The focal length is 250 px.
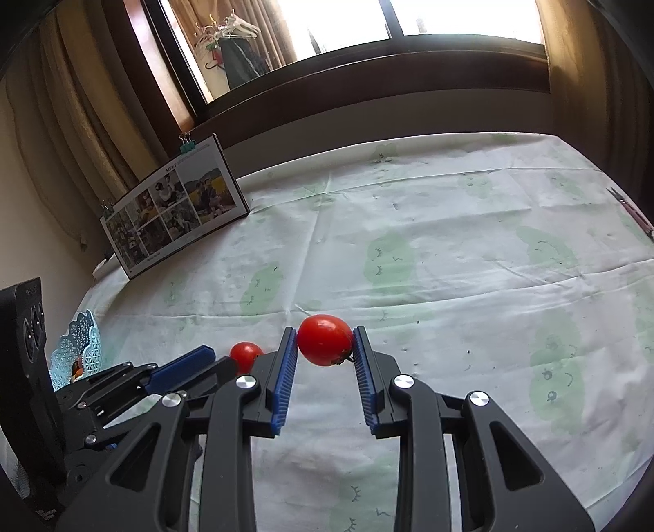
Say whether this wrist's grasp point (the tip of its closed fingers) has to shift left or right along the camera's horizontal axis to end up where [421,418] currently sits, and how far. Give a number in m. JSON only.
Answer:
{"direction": "right", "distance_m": 0.027}

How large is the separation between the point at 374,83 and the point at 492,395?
2.245 feet

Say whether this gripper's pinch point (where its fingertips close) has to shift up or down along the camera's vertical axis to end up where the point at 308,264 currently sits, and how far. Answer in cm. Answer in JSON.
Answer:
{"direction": "up", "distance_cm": 4.2}

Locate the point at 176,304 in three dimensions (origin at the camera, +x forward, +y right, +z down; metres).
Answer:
(0.279, -0.187, 0.043)

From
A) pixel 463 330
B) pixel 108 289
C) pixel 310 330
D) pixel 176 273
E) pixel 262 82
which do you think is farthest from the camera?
pixel 262 82

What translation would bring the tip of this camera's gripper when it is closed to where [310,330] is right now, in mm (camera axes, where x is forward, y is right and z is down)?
(-13, -8, -8)

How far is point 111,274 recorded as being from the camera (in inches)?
18.63

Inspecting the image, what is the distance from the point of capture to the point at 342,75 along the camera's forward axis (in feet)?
1.661

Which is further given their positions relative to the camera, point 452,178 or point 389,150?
point 389,150

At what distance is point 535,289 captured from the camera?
0.142 meters

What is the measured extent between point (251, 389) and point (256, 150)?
0.745m

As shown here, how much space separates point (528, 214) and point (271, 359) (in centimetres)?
26.6

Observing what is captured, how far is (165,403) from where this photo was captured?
2.41 inches

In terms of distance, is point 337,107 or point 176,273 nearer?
point 176,273

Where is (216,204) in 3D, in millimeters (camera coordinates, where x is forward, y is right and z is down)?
(366, -172, -106)

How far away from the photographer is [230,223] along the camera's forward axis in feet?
1.240

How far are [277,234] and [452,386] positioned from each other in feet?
0.821

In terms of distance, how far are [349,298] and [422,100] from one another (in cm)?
60.1

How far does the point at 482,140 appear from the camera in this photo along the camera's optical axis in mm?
311

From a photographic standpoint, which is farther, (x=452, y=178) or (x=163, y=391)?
(x=452, y=178)

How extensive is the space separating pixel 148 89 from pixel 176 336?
33.68 inches

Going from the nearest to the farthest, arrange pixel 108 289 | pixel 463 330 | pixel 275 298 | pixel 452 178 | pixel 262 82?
pixel 463 330, pixel 275 298, pixel 452 178, pixel 108 289, pixel 262 82

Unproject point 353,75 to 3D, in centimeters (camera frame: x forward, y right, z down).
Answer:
(50.2, 7.4, -50.2)

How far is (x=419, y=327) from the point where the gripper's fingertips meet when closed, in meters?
0.072

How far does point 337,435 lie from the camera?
0.423 ft

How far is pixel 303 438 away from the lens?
0.133 meters

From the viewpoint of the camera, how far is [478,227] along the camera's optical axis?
0.673ft
